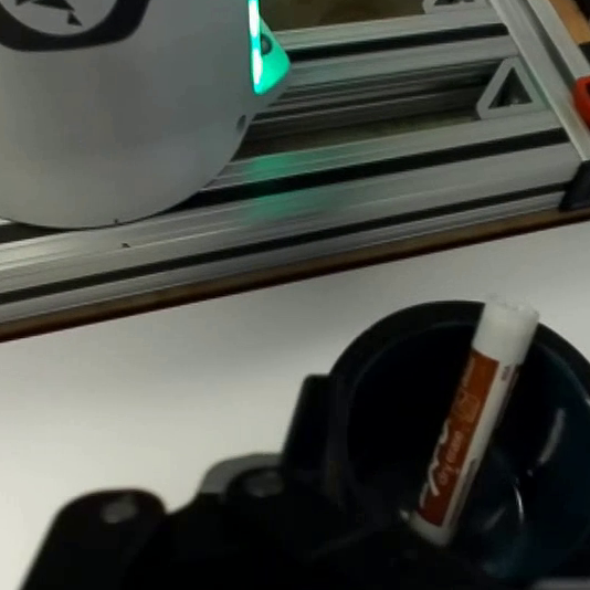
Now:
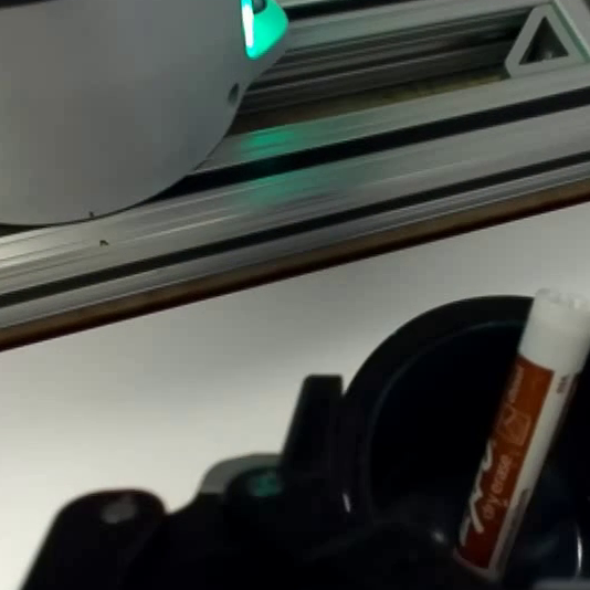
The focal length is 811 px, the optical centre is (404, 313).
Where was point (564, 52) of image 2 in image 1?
[528, 99]
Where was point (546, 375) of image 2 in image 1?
[493, 364]
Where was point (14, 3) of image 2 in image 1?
[73, 47]
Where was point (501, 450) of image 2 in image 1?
[455, 426]
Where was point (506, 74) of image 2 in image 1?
[477, 116]
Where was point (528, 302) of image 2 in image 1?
[481, 306]
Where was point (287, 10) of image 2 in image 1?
[290, 53]
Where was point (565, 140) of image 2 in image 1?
[525, 175]
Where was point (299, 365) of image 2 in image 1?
[288, 358]
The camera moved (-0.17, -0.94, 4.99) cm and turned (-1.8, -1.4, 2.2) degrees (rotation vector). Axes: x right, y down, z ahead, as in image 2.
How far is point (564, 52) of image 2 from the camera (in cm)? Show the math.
In image 1: (528, 99)
Lens distortion: small
With the camera's turn undone = (528, 99) rotated by (1.8, 1.4, -2.2) degrees = (541, 66)
Shift in x = 541 - 564 = -23 px
Pixels from centre = 541 - 404 = 137 px
Depth = (focal length · move right - pixels from centre · move ahead) / shift = (811 · (-0.17) - 137 · 4.99) / (-23) = (-137.87 - 683.63) / (-23) = -821.5 / (-23) = 35.7 cm
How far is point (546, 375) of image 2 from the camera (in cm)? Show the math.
In image 1: (493, 364)
Lens distortion: small
With the camera's turn undone = (493, 364) rotated by (1.8, 1.4, -2.2) degrees = (514, 335)
Shift in y = 335 - 375 = -40 px
Pixels from centre = 335 - 313 = 22 px
Depth = (focal length · move down - pixels from centre · move ahead) / shift = (811 · (-0.94) - 22 · 4.99) / (-40) = (-762.34 - 109.78) / (-40) = -872.12 / (-40) = 21.8 cm
